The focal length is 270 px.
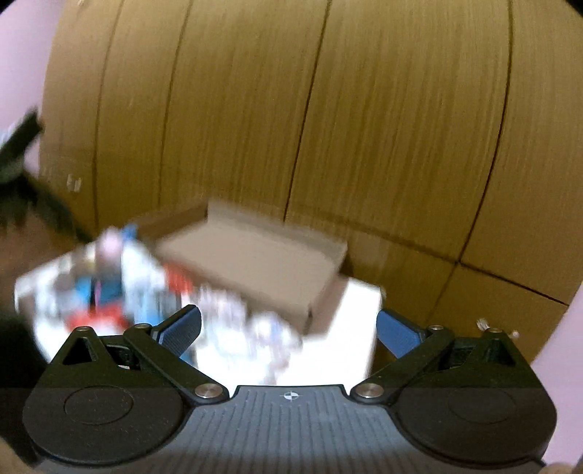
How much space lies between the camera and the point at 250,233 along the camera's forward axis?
54.5 cm

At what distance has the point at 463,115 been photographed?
0.34 metres

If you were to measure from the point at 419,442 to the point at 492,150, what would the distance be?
47.1 cm

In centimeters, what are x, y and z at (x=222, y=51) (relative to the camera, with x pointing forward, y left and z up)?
(42.6, 13.3, 38.0)

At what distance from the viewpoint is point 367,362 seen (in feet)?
1.01

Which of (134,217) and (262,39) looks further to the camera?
(134,217)

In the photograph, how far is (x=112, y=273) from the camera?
296 mm

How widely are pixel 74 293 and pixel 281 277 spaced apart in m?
0.31

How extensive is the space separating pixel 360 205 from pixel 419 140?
0.15m

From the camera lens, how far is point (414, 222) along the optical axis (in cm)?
43.2

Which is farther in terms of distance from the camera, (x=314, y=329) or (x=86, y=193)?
(x=86, y=193)

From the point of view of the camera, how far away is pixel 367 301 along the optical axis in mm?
430

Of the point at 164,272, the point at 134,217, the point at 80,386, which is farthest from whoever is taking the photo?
the point at 134,217

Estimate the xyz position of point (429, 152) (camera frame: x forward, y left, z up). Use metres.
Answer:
(0.385, -0.228, 0.149)

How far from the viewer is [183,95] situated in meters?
0.49

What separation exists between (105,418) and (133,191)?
0.73m

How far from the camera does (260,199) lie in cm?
51.8

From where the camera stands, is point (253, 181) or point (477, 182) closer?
point (477, 182)

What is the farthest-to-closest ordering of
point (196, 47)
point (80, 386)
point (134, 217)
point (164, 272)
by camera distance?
point (134, 217) > point (196, 47) > point (164, 272) > point (80, 386)

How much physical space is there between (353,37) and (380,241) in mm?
368

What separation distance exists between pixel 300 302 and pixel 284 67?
39.7 centimetres

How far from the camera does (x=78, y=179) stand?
73.0cm

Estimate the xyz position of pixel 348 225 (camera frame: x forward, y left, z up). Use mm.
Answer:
(484, -107, 34)
